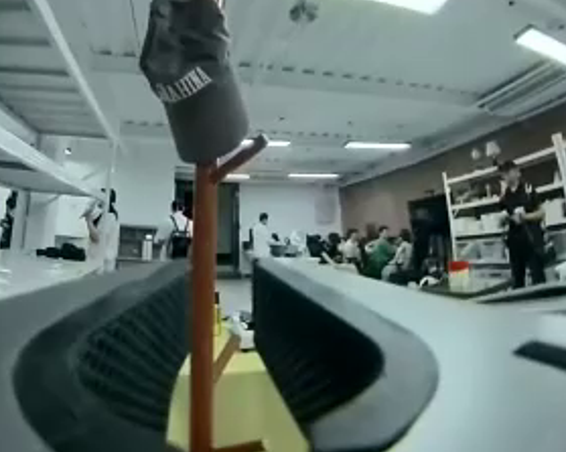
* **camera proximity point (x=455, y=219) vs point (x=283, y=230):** point (x=455, y=219)
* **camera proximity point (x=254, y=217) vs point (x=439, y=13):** point (x=439, y=13)
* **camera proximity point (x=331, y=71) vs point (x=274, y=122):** point (x=331, y=71)
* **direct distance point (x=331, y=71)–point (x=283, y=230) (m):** 3.07
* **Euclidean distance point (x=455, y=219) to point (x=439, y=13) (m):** 3.37
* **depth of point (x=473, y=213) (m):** 4.43
